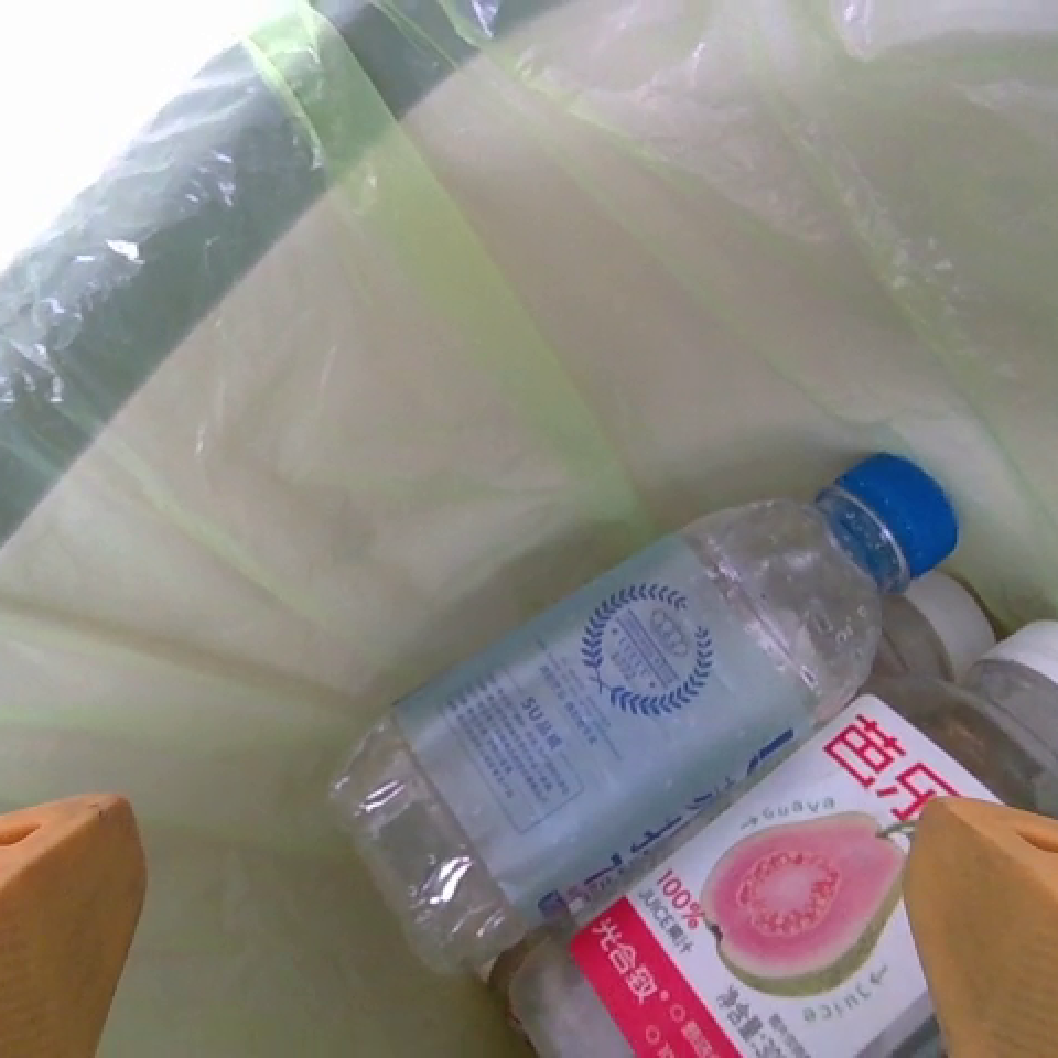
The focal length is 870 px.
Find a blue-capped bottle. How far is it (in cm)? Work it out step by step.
Location: (510, 787)
Edges: (372, 876), (954, 518)
Apparent size = √((954 - 372)² + (876 - 518)²) = 683 px
True size ≈ 15.7 cm
Depth = focal length · true size / apparent size = 870 · 15.7 / 683 = 20.0 cm
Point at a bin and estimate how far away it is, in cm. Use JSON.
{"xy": [461, 296], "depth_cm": 16.0}
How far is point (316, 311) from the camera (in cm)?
14.7
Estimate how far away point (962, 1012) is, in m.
0.08
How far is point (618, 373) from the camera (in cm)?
18.9
